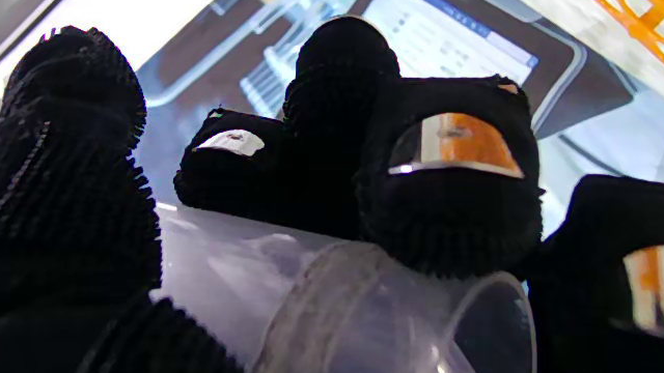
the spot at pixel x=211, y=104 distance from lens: 104.0 centimeters
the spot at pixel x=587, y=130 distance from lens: 67.5 centimeters
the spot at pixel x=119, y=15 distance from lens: 133.2 centimeters
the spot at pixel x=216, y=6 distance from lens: 114.3 centimeters
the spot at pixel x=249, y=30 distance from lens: 106.6 centimeters
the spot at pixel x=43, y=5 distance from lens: 145.9 centimeters
